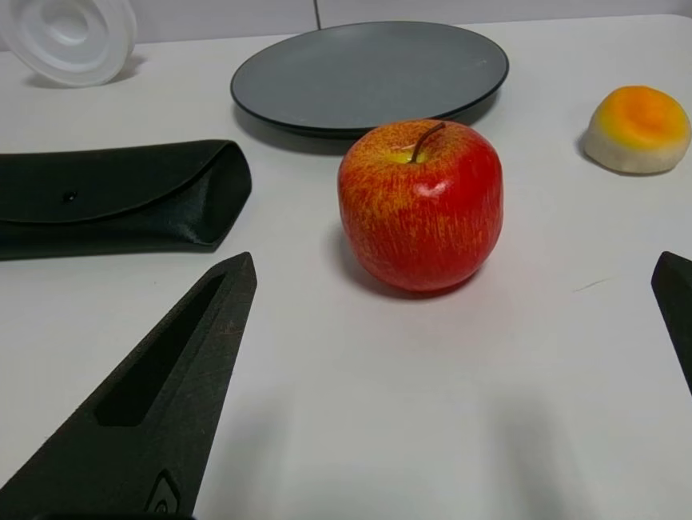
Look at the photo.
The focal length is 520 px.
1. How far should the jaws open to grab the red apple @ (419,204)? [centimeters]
7.4
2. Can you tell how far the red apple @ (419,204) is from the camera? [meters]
0.219
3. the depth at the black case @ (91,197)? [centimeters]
29.7
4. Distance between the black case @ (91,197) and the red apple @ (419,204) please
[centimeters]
20.3
